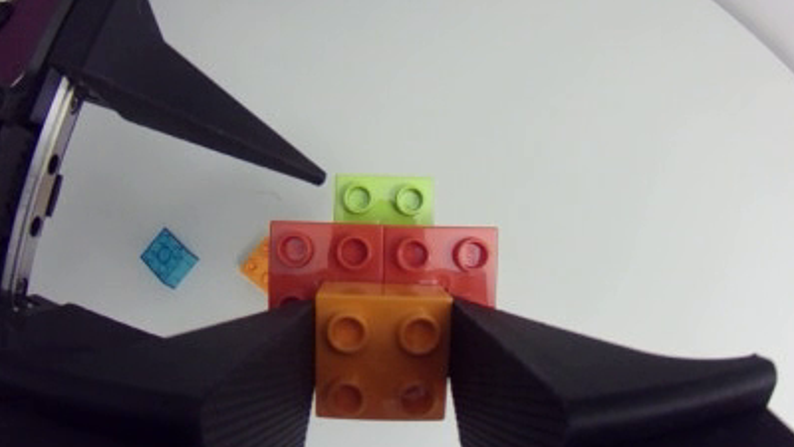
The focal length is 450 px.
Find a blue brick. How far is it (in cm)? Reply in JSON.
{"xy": [171, 261], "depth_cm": 29.8}
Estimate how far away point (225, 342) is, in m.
0.064
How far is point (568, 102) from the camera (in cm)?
36.8
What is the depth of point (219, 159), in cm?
35.4
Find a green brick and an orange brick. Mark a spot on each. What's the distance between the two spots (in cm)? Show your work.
Green brick: pixel (378, 199), depth: about 14.2 cm
Orange brick: pixel (382, 322), depth: about 10.1 cm
Difference across the image: about 2.7 cm
Depth difference = 14.2 - 10.1 = 4.1 cm
Distance = sqrt(difference across the image^2 + depth difference^2) = sqrt(2.7^2 + 4.1^2) = 4.9 cm
